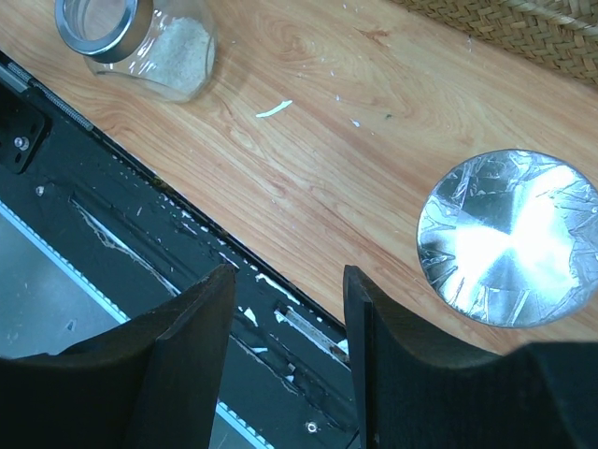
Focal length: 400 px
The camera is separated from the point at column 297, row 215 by 13.2 inches.
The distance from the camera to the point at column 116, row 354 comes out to 2.7 inches.
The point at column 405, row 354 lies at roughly 2.7 inches from the camera.
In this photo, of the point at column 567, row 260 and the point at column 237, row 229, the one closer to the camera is the point at column 567, row 260.
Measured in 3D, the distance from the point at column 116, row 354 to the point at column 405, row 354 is 2.0 inches.
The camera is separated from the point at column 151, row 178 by 15.3 inches.
